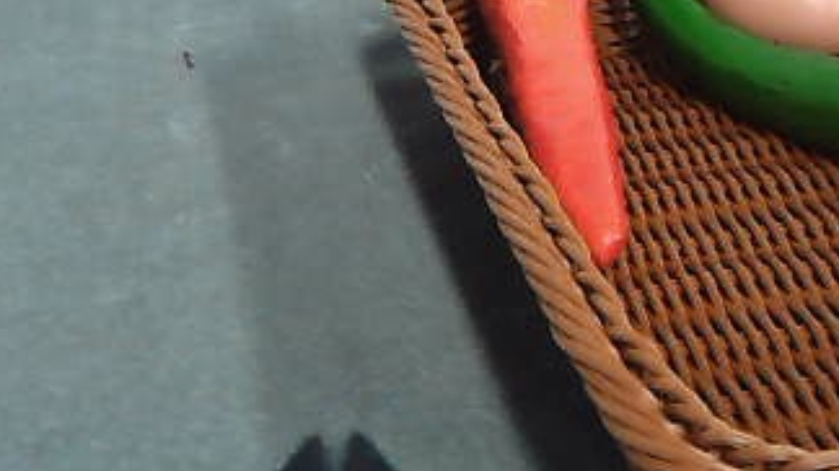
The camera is 217mm above the table.
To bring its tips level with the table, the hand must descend 125mm.
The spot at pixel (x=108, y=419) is 0mm above the table.
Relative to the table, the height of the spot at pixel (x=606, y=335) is 65mm.
